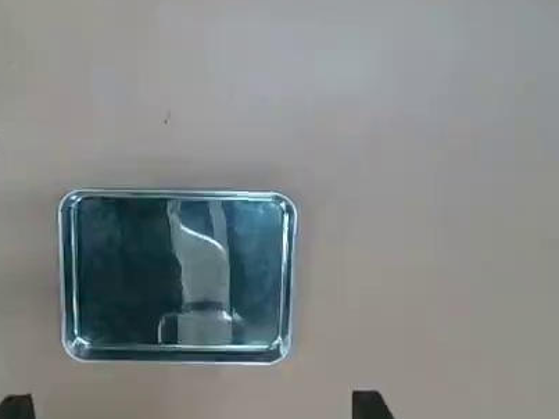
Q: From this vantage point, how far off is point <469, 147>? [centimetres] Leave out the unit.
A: 63.0
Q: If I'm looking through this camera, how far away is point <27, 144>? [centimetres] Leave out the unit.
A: 57.3
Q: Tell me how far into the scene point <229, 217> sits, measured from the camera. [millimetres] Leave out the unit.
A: 610
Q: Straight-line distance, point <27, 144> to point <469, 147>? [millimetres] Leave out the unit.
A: 498
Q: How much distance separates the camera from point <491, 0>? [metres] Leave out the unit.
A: 0.603
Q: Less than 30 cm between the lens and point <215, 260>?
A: no
